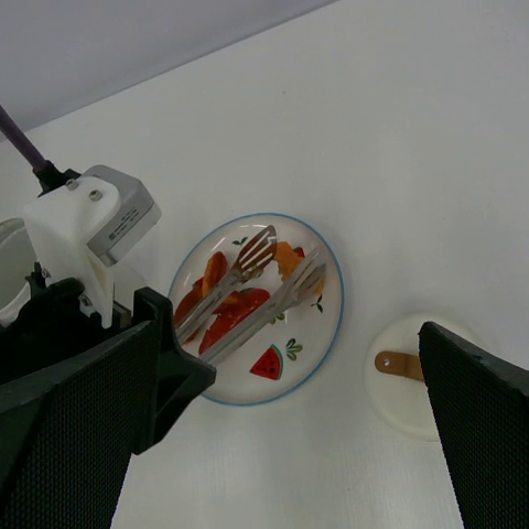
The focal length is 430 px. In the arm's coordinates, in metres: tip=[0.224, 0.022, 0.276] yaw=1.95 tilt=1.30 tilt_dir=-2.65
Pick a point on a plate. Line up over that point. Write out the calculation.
Plate: pixel (294, 344)
Going straight down, the gripper lands at: (393, 401)
Error right in the image ≈ -0.095 m
Error up in the image ≈ 0.059 m
Image right, in the arm's axes = (cos(yaw), sin(yaw)) = (cos(1.95), sin(1.95)) = (-0.370, 0.929)
Image up, in the arm's axes = (-sin(yaw), cos(yaw)) = (-0.929, -0.370)
Move = error right * image right + error up * image up = -0.095 * (-0.370, 0.929) + 0.059 * (-0.929, -0.370) = (-0.020, -0.110) m
Target = tip + move = (0.224, 0.022) + (-0.020, -0.110) = (0.204, -0.088) m
Length of the move = sqrt((-0.020)^2 + (-0.110)^2) = 0.112 m
Lined up to begin with (within 0.02 m)? 0.112 >= 0.02, so no
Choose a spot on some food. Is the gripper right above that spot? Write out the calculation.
Food: pixel (268, 368)
Going straight down, the gripper lands at: (393, 401)
Error right in the image ≈ -0.123 m
Error up in the image ≈ 0.038 m
Image right, in the arm's axes = (cos(yaw), sin(yaw)) = (cos(1.95), sin(1.95)) = (-0.370, 0.929)
Image up, in the arm's axes = (-sin(yaw), cos(yaw)) = (-0.929, -0.370)
Move = error right * image right + error up * image up = -0.123 * (-0.370, 0.929) + 0.038 * (-0.929, -0.370) = (0.010, -0.128) m
Target = tip + move = (0.224, 0.022) + (0.010, -0.128) = (0.234, -0.106) m
Length of the move = sqrt(0.010^2 + (-0.128)^2) = 0.128 m
Lined up (within 0.02 m)? 0.128 >= 0.02, so no
